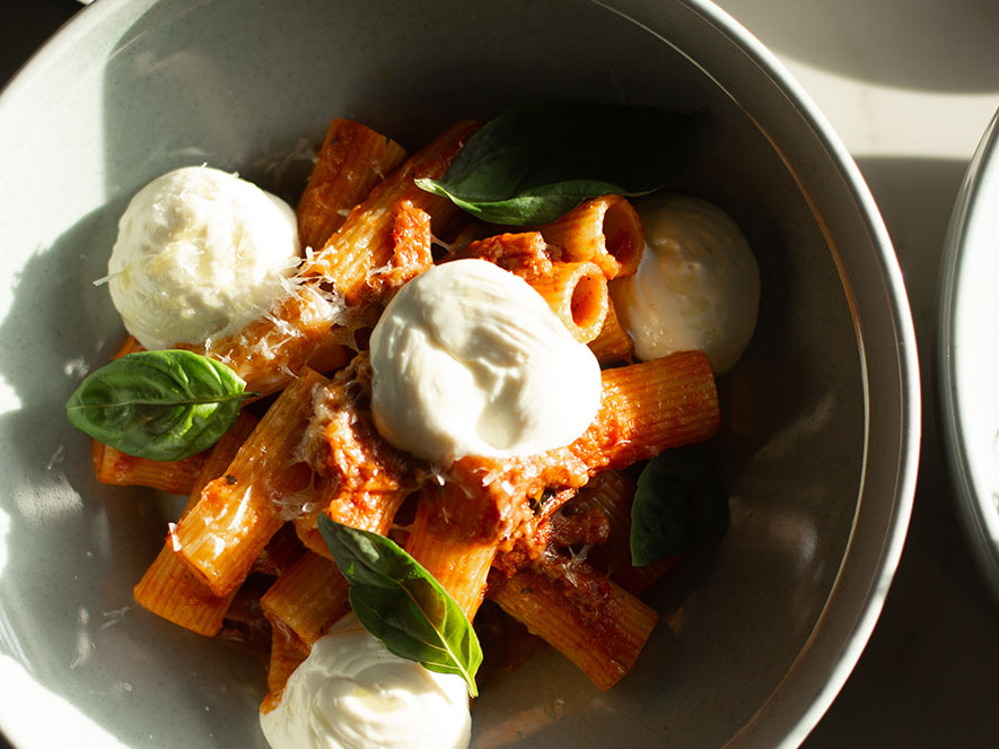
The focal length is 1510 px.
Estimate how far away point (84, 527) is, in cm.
34.3
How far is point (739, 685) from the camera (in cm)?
33.0
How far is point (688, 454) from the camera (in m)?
0.334
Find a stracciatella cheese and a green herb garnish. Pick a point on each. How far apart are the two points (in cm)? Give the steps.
Stracciatella cheese: pixel (478, 368), depth ≈ 30.7 cm
Green herb garnish: pixel (564, 158), depth ≈ 33.5 cm
Difference across the image ≈ 5.3 cm
Depth difference = 33.5 − 30.7 = 2.8 cm
Total distance = √(difference across the image² + depth difference²) = √(5.3² + 2.8²) = 6.0 cm
